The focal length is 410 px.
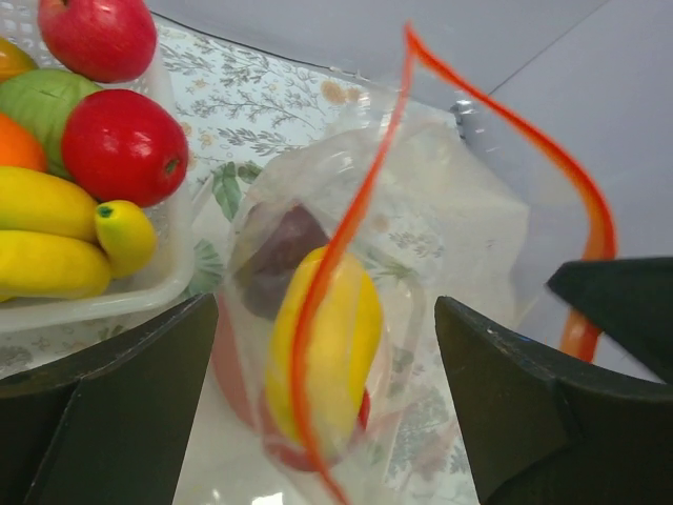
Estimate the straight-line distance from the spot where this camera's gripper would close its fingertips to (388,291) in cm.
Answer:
37.9

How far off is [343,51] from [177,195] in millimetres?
405

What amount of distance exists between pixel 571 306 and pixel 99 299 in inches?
10.60

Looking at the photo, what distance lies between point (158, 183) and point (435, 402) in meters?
0.410

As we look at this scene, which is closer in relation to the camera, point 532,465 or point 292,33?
point 532,465

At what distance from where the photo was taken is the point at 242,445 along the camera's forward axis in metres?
0.374

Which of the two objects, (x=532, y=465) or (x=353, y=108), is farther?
(x=353, y=108)

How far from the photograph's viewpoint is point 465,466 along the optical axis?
19.63 inches

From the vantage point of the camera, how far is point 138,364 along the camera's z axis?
0.299 feet

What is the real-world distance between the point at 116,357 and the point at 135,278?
0.804 ft

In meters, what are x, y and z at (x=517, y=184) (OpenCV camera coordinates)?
(0.303, -0.115, 0.656)

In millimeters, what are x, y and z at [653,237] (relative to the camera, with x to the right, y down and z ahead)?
(396, -23, 496)

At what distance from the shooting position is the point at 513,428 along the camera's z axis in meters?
0.089

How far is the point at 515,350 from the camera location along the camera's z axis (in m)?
0.094

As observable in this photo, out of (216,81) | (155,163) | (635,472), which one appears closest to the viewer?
(635,472)

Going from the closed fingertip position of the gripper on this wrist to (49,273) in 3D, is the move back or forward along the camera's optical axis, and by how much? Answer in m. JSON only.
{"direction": "forward", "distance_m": 0.063}

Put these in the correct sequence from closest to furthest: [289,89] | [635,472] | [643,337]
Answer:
[635,472]
[643,337]
[289,89]

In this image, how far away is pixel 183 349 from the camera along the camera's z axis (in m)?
0.119

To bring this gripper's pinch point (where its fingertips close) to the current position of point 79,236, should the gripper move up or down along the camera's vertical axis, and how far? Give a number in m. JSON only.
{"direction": "up", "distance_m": 0.030}

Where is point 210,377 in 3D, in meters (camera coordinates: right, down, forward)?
(-0.108, 0.111, 0.378)

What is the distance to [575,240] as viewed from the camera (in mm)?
571

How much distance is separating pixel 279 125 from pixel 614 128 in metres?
0.444

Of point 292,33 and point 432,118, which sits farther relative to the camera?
point 432,118

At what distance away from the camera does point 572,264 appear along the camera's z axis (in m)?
0.145

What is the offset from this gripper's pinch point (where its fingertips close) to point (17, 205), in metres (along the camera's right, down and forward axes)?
(-0.151, -0.043, 0.051)

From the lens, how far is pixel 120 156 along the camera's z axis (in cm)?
25.1

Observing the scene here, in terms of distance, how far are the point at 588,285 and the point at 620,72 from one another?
0.562 metres
